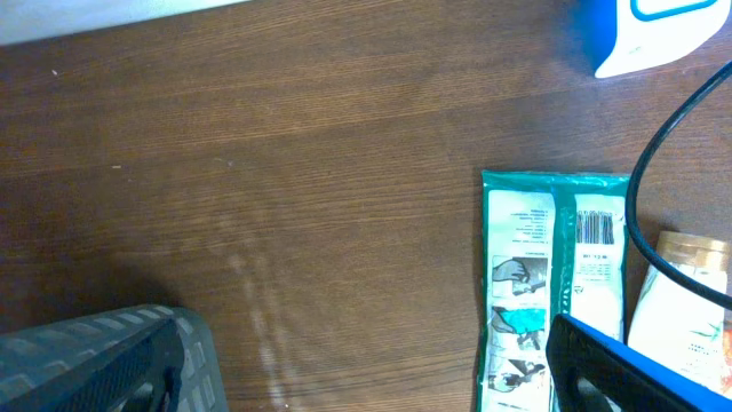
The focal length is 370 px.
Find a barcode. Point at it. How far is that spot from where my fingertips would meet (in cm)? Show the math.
Where the fingertips would meet: pixel (364, 338), depth ≈ 9.5 cm
Barcode: pixel (593, 221), depth ≈ 34.5 cm
Forward = object depth - fingertip depth = 34.5 - 9.5 = 25.0 cm
Right of the fingertips ≈ 21.2 cm
Down from the fingertips ≈ -2.0 cm
Distance = √(forward² + right² + down²) = √(25.0² + 21.2² + (-2.0)²) = 32.8 cm
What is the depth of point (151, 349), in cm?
8.2
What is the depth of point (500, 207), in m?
0.353
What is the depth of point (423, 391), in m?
0.366
